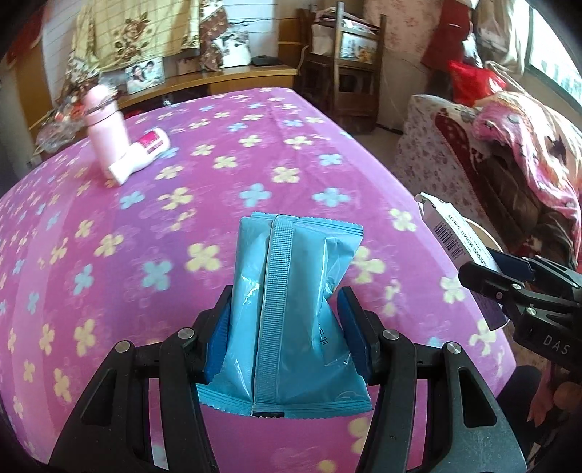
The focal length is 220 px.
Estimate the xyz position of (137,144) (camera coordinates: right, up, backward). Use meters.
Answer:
(-0.241, 0.150, -0.277)

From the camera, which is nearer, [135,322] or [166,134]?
[135,322]

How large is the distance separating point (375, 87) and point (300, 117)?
1.19 m

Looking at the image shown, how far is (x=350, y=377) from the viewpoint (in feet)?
0.28

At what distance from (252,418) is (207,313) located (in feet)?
0.35

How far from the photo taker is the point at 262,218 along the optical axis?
12.1cm

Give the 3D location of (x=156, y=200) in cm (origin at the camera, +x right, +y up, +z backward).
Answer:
(-17.6, 5.1, -26.1)

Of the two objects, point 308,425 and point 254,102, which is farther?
point 254,102

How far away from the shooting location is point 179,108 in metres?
0.51

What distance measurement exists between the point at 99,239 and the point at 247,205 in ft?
0.68

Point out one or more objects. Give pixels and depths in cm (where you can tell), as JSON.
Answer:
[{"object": "window", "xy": [556, 69]}, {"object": "blue packet", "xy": [291, 291], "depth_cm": 10.0}]

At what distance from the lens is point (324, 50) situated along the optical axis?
1.03 metres

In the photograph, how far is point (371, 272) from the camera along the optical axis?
20.8 cm

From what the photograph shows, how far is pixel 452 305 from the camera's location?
18.3cm

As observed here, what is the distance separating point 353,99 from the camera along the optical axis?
1.17 metres

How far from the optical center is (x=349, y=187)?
0.948 feet

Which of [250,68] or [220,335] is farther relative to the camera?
[250,68]

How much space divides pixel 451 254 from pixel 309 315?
117 mm
